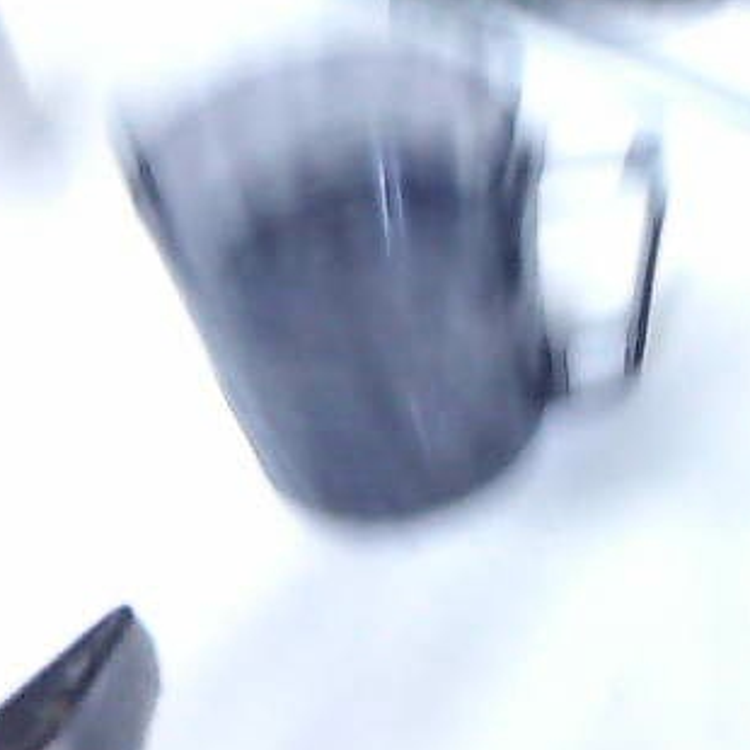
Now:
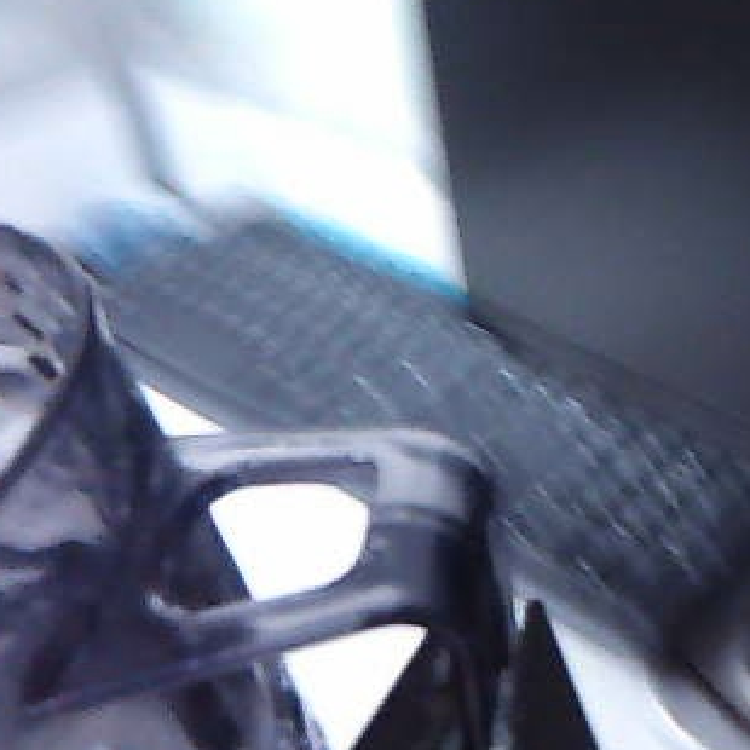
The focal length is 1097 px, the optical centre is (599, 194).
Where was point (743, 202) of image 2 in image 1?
out of view
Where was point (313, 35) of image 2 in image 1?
out of view
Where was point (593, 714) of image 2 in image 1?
[339, 3]
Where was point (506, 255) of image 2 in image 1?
out of view
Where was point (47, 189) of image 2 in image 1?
out of view
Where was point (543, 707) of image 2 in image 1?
on the gripper
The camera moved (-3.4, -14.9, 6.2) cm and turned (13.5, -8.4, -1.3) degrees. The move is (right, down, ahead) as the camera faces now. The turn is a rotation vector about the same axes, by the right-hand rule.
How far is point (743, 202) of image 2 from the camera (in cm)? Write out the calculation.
Same point in image 1: out of view, so can't triangulate
Depth: about 30.2 cm
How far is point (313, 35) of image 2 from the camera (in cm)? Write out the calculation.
Same point in image 1: out of view, so can't triangulate
Depth: about 61.8 cm
